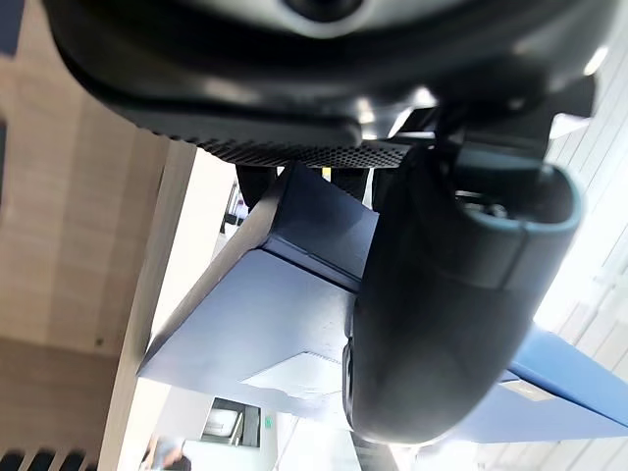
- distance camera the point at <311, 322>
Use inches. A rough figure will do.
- 4 inches
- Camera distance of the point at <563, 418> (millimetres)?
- 170 millimetres
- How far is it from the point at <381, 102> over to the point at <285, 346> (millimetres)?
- 96 millimetres
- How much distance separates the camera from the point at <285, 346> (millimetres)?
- 117 millimetres
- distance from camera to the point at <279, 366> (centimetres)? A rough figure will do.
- 13 centimetres
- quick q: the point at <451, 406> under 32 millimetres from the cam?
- No
